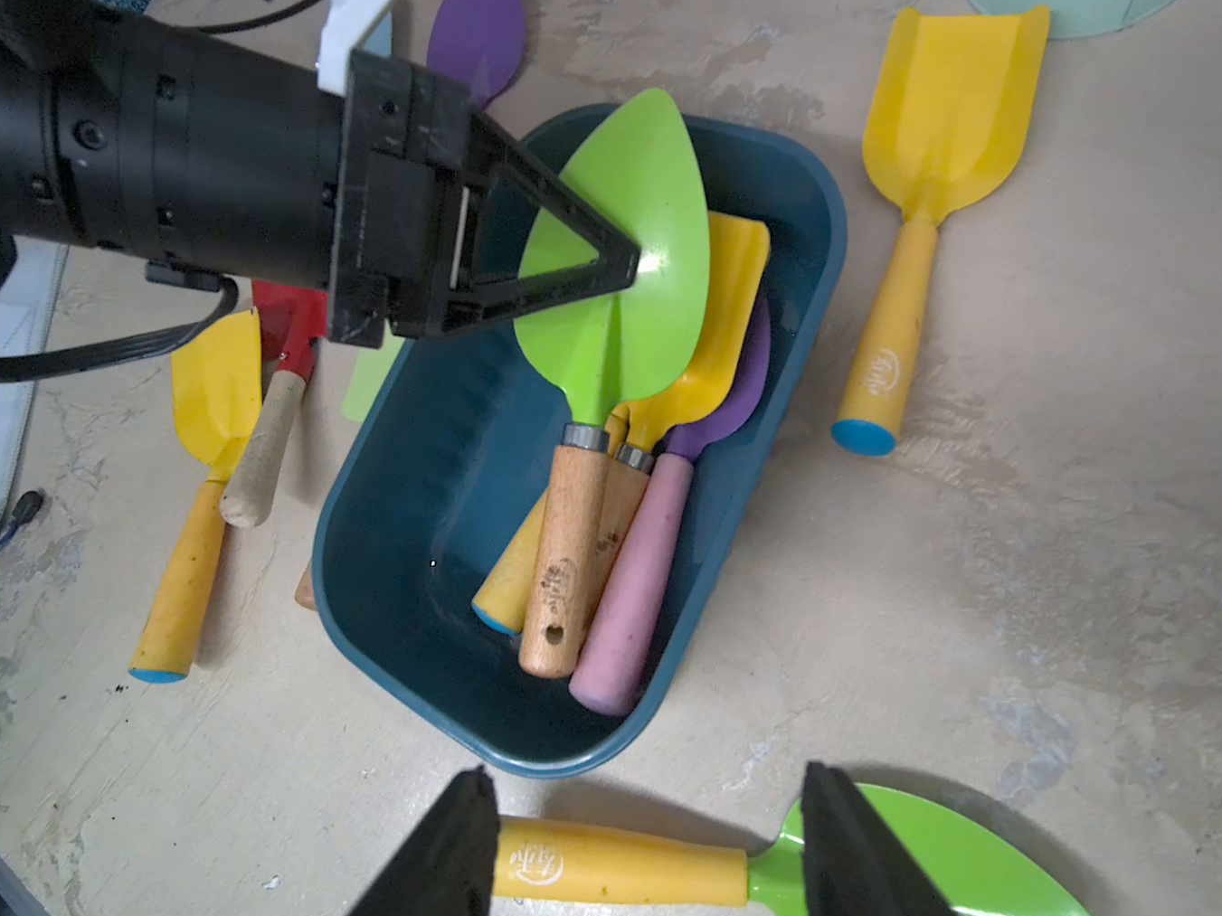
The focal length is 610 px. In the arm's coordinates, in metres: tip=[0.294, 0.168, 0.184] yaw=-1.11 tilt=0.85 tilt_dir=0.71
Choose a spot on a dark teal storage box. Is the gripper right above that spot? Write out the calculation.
Dark teal storage box: at (389, 524)
Going straight down, the gripper lands at: (757, 745)
Gap right in the image ≈ -0.160 m
Gap up in the image ≈ 0.086 m
Image right, in the arm's axes = (cos(yaw), sin(yaw)) = (cos(-1.11), sin(-1.11)) = (0.445, -0.896)
Image up, in the arm's axes = (-sin(yaw), cos(yaw)) = (0.896, 0.445)
Move = gap right * image right + gap up * image up = -0.160 * (0.445, -0.896) + 0.086 * (0.896, 0.445) = (0.006, 0.182) m
Target = tip + move = (0.294, 0.168) + (0.006, 0.182) = (0.300, 0.350) m
Distance to move = sqrt(0.006^2 + 0.182^2) = 0.182 m
Lined up (within 0.02 m)? 0.182 >= 0.02, so no
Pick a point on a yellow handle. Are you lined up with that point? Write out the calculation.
Yellow handle: at (630, 864)
Going straight down, the gripper lands at: (757, 745)
Gap right in the image ≈ -0.048 m
Gap up in the image ≈ -0.039 m
Image right, in the arm's axes = (cos(yaw), sin(yaw)) = (cos(-1.11), sin(-1.11)) = (0.445, -0.896)
Image up, in the arm's axes = (-sin(yaw), cos(yaw)) = (0.896, 0.445)
Move = gap right * image right + gap up * image up = -0.048 * (0.445, -0.896) + (-0.039) * (0.896, 0.445) = (-0.056, 0.026) m
Target = tip + move = (0.294, 0.168) + (-0.056, 0.026) = (0.238, 0.194) m
Distance to move = sqrt((-0.056)^2 + 0.026^2) = 0.062 m
Lined up (within 0.02 m)? 0.062 >= 0.02, so no
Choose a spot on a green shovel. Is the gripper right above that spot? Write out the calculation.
Green shovel: at (630, 198)
Going straight down, the gripper lands at: (757, 745)
Gap right in the image ≈ -0.026 m
Gap up in the image ≈ 0.176 m
Image right, in the arm's axes = (cos(yaw), sin(yaw)) = (cos(-1.11), sin(-1.11)) = (0.445, -0.896)
Image up, in the arm's axes = (-sin(yaw), cos(yaw)) = (0.896, 0.445)
Move = gap right * image right + gap up * image up = -0.026 * (0.445, -0.896) + 0.176 * (0.896, 0.445) = (0.146, 0.102) m
Target = tip + move = (0.294, 0.168) + (0.146, 0.102) = (0.440, 0.270) m
Distance to move = sqrt(0.146^2 + 0.102^2) = 0.178 m
Lined up (within 0.02 m)? 0.178 >= 0.02, so no
